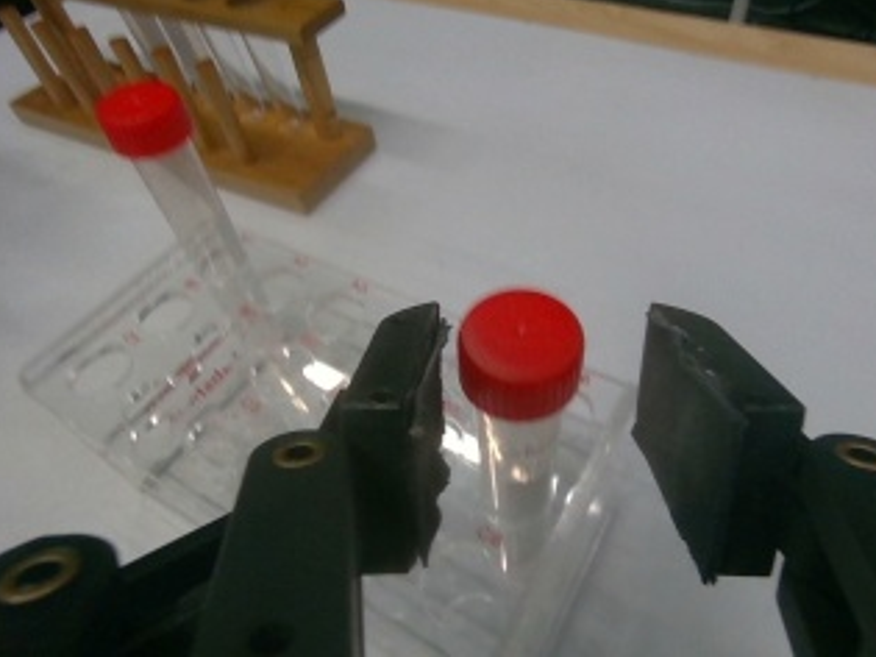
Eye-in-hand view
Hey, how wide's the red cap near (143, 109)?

0.8 inches.

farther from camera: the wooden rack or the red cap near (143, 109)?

The wooden rack.

